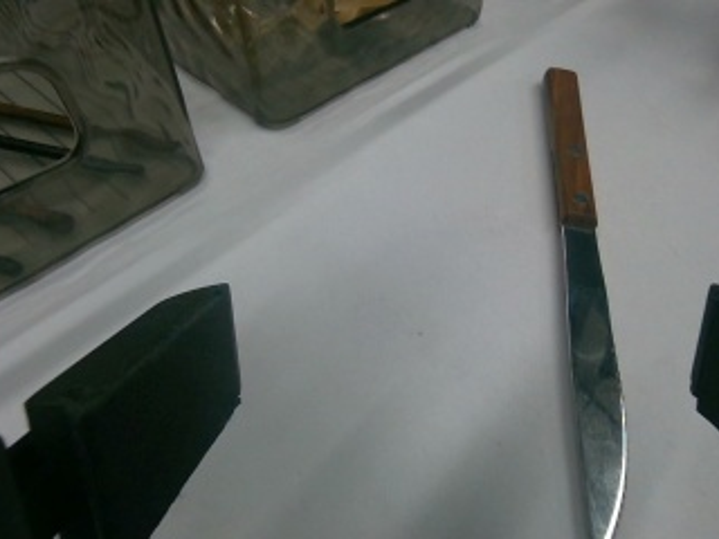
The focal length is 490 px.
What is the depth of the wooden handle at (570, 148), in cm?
21.8
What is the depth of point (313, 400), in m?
0.137
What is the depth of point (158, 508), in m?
0.067
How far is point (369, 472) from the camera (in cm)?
12.8
